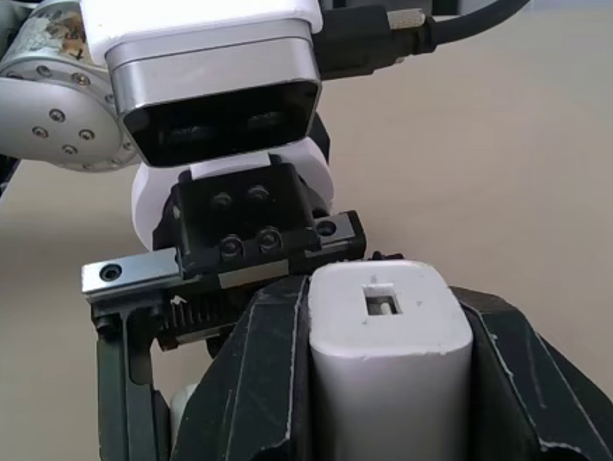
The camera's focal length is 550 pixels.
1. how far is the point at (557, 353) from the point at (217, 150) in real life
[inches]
About 3.8 inches apart.
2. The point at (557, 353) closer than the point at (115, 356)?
Yes.
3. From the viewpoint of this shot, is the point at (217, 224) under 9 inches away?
Yes.
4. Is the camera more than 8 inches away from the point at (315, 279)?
No.
